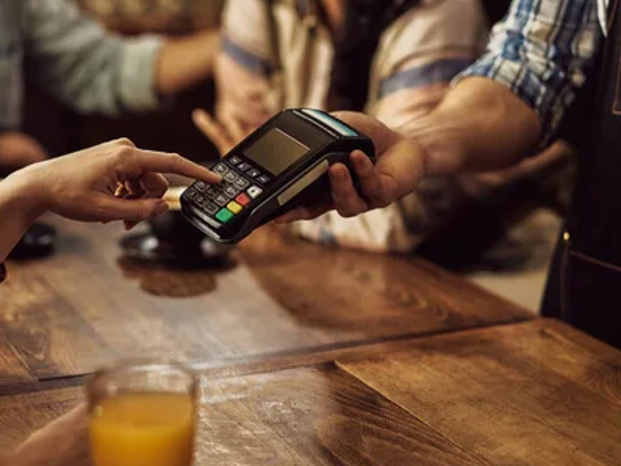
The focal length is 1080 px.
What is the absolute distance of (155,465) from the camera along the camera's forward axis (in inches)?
32.8

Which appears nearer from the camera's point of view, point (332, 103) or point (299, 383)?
point (299, 383)

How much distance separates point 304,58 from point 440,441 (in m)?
1.52

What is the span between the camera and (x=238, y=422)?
1.15 meters

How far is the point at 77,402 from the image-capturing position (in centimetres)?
119

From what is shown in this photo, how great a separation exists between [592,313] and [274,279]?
50cm

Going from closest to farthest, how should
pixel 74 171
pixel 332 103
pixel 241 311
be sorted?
pixel 74 171 < pixel 241 311 < pixel 332 103

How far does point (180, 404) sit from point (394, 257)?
3.51 ft

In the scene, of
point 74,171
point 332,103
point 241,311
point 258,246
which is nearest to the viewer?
point 74,171

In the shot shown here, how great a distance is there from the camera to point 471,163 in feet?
5.56

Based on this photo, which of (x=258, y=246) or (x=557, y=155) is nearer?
(x=258, y=246)

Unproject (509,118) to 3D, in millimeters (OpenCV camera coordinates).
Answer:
(308, -179, 1695)

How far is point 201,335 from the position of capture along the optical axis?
1.45 meters

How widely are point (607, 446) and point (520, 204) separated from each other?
4.73 feet

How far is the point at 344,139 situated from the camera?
1.34m

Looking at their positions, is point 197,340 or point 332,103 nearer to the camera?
point 197,340

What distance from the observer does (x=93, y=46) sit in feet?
9.66

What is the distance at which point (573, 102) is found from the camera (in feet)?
5.75

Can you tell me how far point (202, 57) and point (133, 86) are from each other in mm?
206

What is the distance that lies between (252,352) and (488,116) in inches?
22.3

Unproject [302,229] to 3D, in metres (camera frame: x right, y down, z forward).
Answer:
(-0.01, -0.01, 1.97)

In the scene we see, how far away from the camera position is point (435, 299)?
65.3 inches

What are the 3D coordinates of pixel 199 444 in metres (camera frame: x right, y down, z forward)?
(-0.11, 0.21, 1.09)
